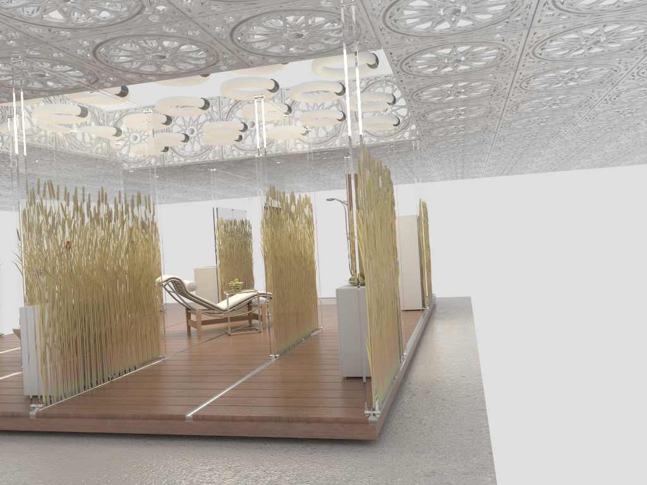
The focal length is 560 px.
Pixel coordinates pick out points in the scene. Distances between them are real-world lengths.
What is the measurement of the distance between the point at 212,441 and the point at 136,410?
2.15 ft

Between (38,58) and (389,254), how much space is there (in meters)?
3.35

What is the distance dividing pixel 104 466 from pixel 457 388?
276 centimetres

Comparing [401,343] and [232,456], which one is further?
[401,343]

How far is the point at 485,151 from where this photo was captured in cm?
1131

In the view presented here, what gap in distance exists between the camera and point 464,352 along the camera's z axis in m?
6.11

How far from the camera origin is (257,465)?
10.7 feet

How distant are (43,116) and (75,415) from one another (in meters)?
2.26

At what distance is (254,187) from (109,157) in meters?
10.4

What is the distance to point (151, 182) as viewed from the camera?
5757 millimetres

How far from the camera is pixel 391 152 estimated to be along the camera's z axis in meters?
4.95

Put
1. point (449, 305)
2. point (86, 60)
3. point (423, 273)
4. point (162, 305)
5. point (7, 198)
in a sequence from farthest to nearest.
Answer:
point (7, 198) > point (449, 305) > point (423, 273) > point (162, 305) > point (86, 60)

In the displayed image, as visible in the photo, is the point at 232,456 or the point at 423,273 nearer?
the point at 232,456

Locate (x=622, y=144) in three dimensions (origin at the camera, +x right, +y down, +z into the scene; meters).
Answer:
(6.12, -2.01, 11.47)

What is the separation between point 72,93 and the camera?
15.3 ft

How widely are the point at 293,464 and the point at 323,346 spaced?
2.83 meters

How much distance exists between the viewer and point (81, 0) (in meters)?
3.72

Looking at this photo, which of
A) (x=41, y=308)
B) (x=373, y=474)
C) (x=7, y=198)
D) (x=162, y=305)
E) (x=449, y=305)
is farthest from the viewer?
(x=7, y=198)

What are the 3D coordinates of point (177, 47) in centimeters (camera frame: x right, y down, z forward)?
(-121, -161, 464)

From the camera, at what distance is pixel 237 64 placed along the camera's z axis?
5150mm

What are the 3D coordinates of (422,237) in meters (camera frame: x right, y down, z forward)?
(1.51, -0.08, 8.58)

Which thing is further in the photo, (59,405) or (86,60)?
(86,60)

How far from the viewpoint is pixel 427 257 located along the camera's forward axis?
9.01 meters
